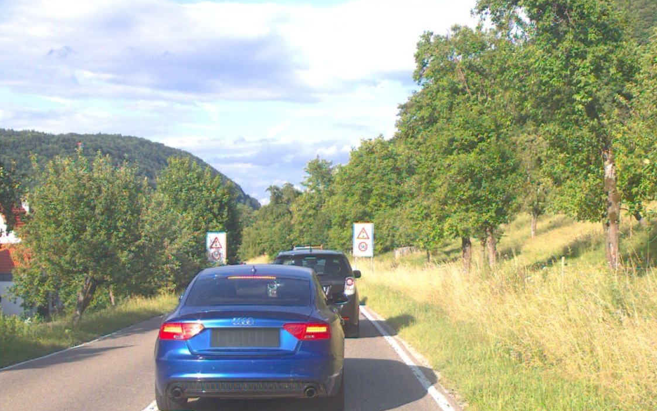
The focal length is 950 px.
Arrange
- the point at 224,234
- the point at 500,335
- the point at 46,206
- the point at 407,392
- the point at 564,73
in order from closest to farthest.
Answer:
the point at 407,392 < the point at 500,335 < the point at 564,73 < the point at 46,206 < the point at 224,234

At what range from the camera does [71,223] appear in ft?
118

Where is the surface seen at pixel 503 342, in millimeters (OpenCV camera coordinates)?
(2259, 1679, 12170)

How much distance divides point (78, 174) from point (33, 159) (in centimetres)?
183

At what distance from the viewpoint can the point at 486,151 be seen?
103 feet

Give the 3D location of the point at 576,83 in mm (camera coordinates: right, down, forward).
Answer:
(4927, -2297, 18823)

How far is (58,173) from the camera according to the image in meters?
36.9

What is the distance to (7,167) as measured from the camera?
18938 mm

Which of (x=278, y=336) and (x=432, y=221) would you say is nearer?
(x=278, y=336)

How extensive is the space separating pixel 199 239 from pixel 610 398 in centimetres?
5763

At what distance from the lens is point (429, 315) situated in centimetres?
2088

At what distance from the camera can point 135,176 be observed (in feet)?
123

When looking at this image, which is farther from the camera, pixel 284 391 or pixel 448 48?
pixel 448 48

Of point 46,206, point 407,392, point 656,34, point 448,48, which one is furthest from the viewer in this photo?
point 46,206

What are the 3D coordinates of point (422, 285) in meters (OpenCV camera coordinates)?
(2.65, 2.17, 26.73)

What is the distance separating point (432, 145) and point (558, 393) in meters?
25.5

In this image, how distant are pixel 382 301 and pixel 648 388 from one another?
20.7m

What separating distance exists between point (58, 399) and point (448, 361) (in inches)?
207

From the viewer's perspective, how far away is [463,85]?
32.7 m

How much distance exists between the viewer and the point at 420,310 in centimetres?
2224

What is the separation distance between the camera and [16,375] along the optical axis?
500 inches

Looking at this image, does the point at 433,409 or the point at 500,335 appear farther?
the point at 500,335

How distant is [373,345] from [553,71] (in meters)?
6.44
